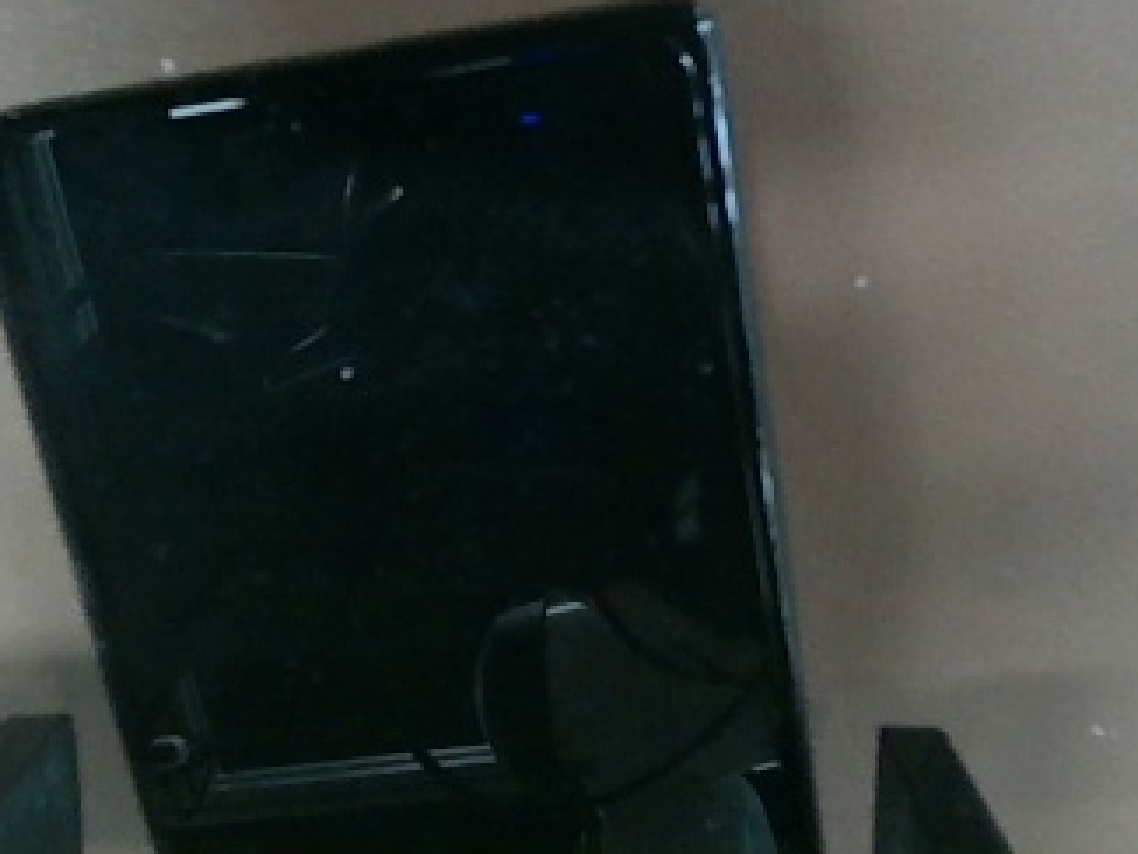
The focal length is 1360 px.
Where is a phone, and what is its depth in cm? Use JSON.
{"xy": [379, 327], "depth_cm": 12.7}
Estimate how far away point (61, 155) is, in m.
0.122
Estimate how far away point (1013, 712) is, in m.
0.154
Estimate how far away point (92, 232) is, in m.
0.124
